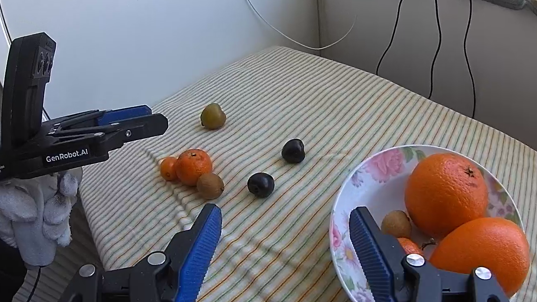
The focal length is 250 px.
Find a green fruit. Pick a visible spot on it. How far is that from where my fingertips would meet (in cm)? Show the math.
Where the fingertips would meet: pixel (285, 215), depth: about 12.9 cm
Green fruit: pixel (212, 117), depth: about 31.1 cm
Ahead = object depth - fingertip depth = 31.1 - 12.9 = 18.2 cm
Right of the fingertips: about -9.1 cm
Down from the fingertips: about -7.5 cm
Distance = sqrt(ahead^2 + right^2 + down^2) = sqrt(18.2^2 + (-9.1)^2 + (-7.5)^2) = 21.7 cm
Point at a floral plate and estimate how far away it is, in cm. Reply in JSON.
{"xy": [378, 181], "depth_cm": 20.7}
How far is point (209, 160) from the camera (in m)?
0.25
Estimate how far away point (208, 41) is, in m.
0.42
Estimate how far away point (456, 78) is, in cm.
39.1
